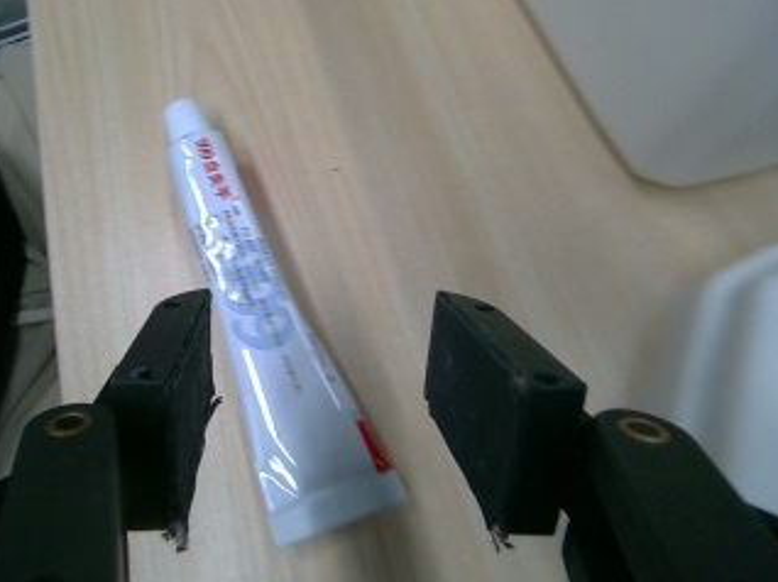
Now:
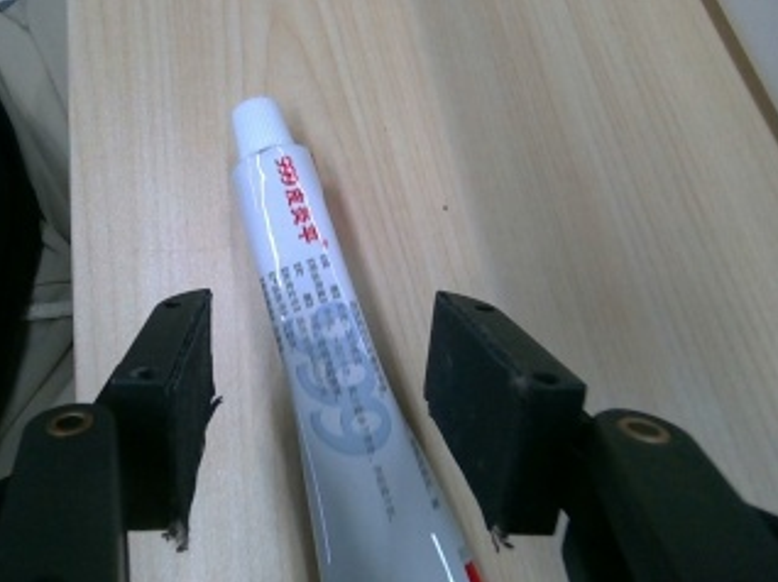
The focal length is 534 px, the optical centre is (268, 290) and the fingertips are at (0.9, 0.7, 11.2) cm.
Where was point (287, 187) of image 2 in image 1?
[206, 160]
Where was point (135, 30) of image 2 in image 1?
[88, 61]
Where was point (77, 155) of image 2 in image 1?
[47, 164]
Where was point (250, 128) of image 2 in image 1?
[178, 120]
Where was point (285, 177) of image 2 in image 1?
[204, 154]
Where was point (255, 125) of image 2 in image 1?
[182, 118]
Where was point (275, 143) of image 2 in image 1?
[196, 129]
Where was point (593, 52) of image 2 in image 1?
[440, 43]
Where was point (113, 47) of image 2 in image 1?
[71, 76]
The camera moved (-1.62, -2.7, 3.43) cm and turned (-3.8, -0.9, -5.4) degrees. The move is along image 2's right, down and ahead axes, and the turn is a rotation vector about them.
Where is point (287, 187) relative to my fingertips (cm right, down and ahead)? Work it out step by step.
In image 1: (206, 160)
Lens distortion: small
Without the rotation = (206, 160) rotated by (3.8, 0.9, 5.4) degrees = (228, 117)
Parallax in y = 117 - 187 = -70 px
Pixels from centre = 117 - 290 = -173 px
Depth = (focal length * move down - pixels from centre * move ahead) / parallax = (534 * (-2.7) - (-173) * 3.43) / (-70) = (-1441.8 - (-593.39)) / (-70) = -848.41 / (-70) = 12.1 cm
Right of the camera = (x - centre x) * depth / focal length = (287 - 268) * 12.1 / 534 = 0.4 cm
Down from the camera = (y - centre y) * depth / focal length = (187 - 290) * 12.1 / 534 = -2.3 cm
Offset = (right, down, depth) - fingertips = (0.4, -2.3, 12.1) - (0.9, 0.7, 11.2) = (-0.5, -3.0, 0.9) cm
Is that point where the fingertips would close? no
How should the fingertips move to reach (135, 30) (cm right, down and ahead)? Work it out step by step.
In image 1: (88, 61)
Lens distortion: small
Without the rotation = (88, 61) rotated by (3.8, 0.9, 5.4) degrees = (116, 3)
Parallax in y = 3 - 30 = -27 px
Pixels from centre = 3 - 290 = -287 px
Depth = (focal length * move down - pixels from centre * move ahead) / parallax = (534 * (-2.7) - (-287) * 3.43) / (-27) = (-1441.8 - (-984.41)) / (-27) = -457.39 / (-27) = 16.9 cm
Right of the camera = (x - centre x) * depth / focal length = (135 - 268) * 16.9 / 534 = -4.2 cm
Down from the camera = (y - centre y) * depth / focal length = (30 - 290) * 16.9 / 534 = -8.2 cm
Offset = (right, down, depth) - fingertips = (-4.2, -8.2, 16.9) - (0.9, 0.7, 11.2) = (-5.1, -8.9, 5.7) cm
Is that point where the fingertips would close? no
